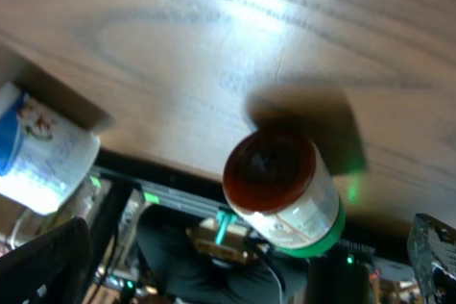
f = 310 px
Where along the depth axis is the green ribbed lid at (316,249), counting from the camera (cm)? No need to be exact. Write numbers in words. -> twenty-one centimetres
left or right to line up w/ the green ribbed lid at (316,249)? -> right
Which way, up or down in the wrist camera picture, should the jaws move so they point straight at the green ribbed lid at (316,249)? -> down
